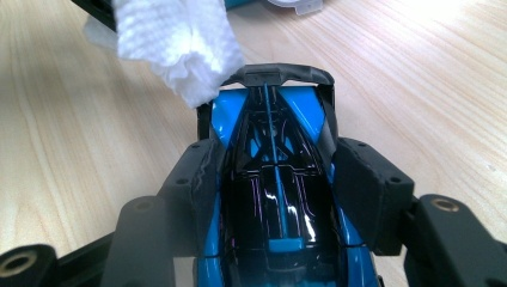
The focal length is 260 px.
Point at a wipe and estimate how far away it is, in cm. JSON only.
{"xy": [175, 32], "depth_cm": 11.1}
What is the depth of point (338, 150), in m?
0.087
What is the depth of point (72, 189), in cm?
13.3
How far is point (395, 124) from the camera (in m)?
0.151
